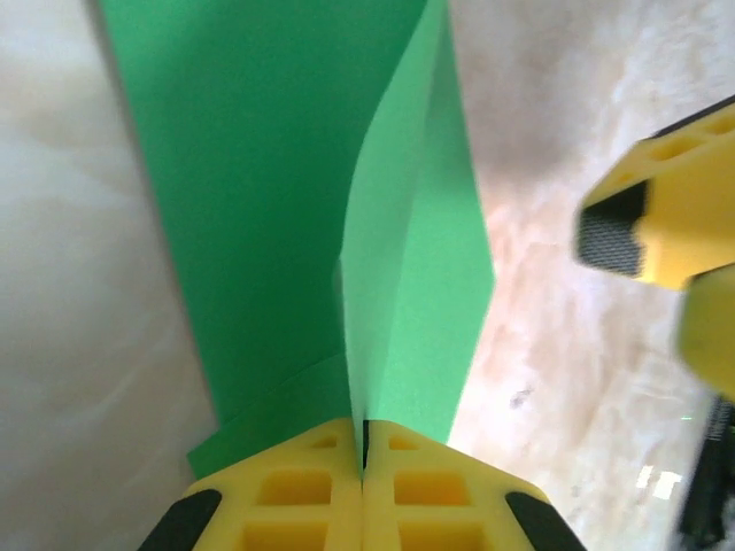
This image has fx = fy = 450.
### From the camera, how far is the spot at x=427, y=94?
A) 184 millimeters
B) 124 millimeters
B)

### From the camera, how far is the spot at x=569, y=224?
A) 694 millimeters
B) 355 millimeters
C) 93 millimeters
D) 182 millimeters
D)

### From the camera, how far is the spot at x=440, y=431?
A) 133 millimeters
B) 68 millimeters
A)

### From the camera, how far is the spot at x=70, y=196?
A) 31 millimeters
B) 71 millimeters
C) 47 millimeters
B)

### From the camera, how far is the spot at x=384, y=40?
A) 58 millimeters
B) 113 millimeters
B)

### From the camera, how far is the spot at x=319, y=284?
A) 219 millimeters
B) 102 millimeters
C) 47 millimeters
B)

